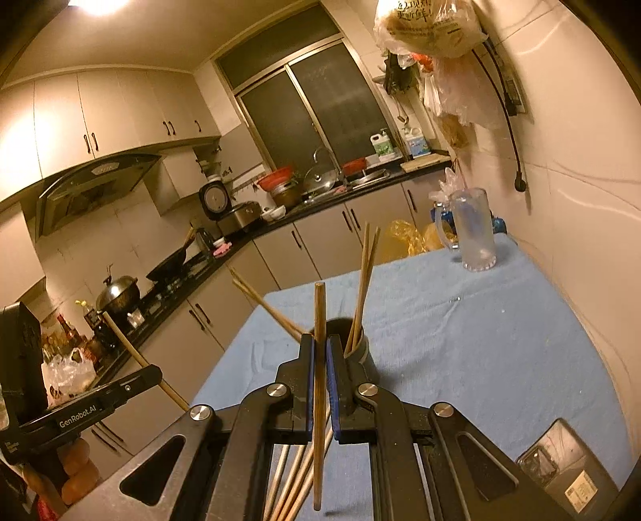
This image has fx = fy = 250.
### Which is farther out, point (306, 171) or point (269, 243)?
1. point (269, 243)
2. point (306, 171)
2.

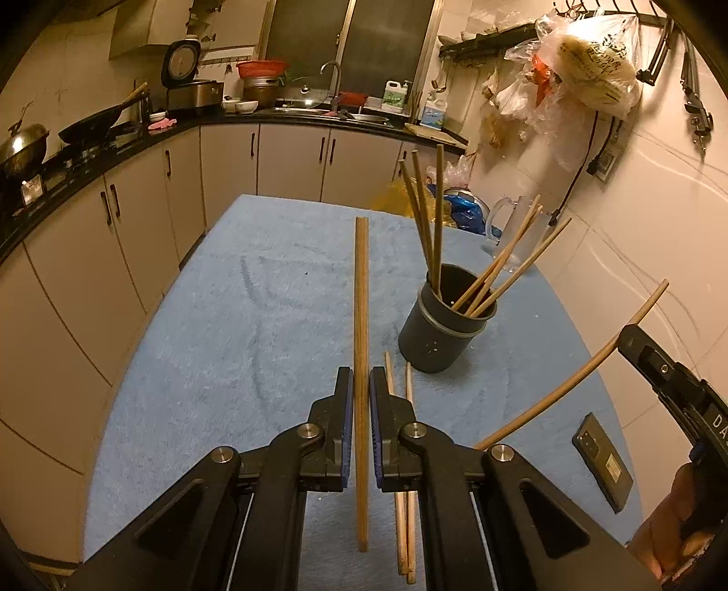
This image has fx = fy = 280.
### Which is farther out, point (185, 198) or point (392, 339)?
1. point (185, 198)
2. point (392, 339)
1.

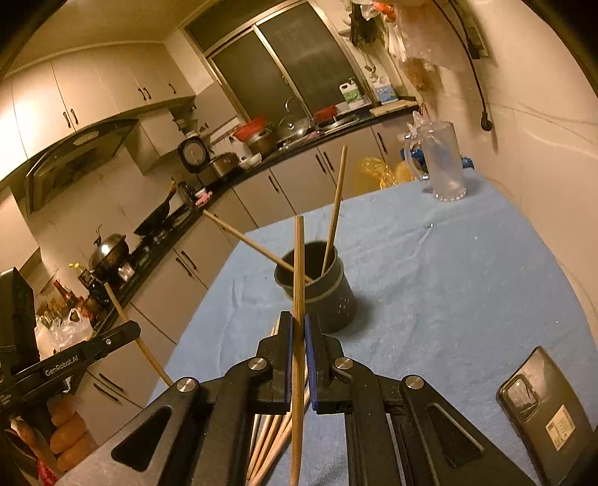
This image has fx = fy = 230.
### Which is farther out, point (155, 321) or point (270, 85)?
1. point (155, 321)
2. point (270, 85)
2.

